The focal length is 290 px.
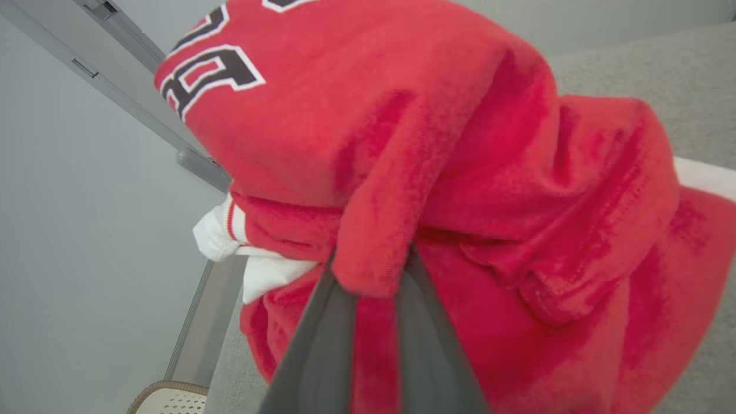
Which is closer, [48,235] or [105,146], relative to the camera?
[48,235]

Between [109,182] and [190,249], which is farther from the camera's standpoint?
[190,249]

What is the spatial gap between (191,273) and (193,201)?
13.2cm

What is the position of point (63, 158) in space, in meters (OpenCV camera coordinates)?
(-0.403, -0.064, 0.353)

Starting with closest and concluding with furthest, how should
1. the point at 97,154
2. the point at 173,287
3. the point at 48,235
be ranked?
the point at 48,235, the point at 97,154, the point at 173,287

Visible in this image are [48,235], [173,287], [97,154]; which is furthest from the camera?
[173,287]

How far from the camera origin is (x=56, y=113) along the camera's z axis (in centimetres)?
34.7

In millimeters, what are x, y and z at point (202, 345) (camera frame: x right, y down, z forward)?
(-302, 254, 518)

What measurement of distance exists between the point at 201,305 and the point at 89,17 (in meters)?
0.50

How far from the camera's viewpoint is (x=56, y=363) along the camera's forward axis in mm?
330

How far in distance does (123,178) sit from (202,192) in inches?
5.38

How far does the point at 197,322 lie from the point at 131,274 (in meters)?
0.15

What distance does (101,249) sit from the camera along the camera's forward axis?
0.39m

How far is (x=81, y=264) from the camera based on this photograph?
0.36m

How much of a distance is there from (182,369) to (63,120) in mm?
426

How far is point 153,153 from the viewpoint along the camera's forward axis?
0.47 metres

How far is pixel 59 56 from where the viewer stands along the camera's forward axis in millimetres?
351

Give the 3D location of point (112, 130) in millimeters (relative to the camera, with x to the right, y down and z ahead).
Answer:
(-386, -116, 411)

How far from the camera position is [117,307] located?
1.322ft

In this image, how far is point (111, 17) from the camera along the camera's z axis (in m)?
0.39

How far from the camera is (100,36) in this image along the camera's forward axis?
1.299 feet

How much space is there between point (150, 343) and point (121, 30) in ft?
1.60

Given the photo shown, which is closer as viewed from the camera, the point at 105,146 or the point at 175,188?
the point at 105,146
